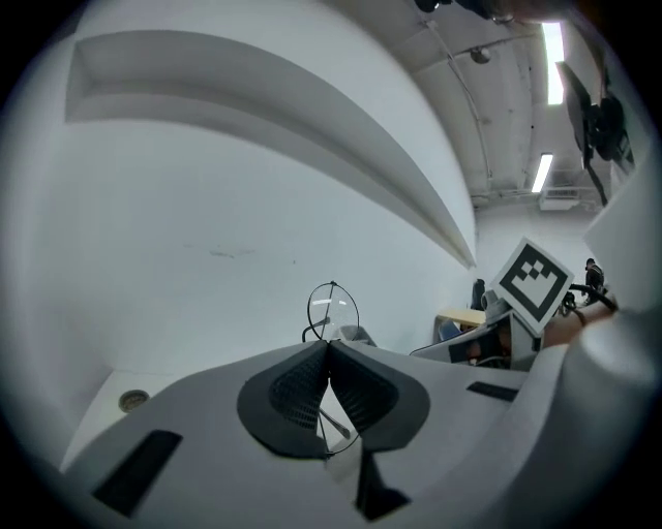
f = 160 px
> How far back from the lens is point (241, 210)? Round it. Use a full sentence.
Point (241, 210) lies at roughly 28 cm from the camera.
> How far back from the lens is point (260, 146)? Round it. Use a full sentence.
Point (260, 146) lies at roughly 29 cm from the camera.
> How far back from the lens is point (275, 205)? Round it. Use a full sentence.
Point (275, 205) lies at roughly 33 cm from the camera.
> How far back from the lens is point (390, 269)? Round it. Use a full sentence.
Point (390, 269) lies at roughly 62 cm from the camera.
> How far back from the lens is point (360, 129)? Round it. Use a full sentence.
Point (360, 129) lies at roughly 35 cm from the camera.
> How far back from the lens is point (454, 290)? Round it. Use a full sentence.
Point (454, 290) lies at roughly 146 cm from the camera.
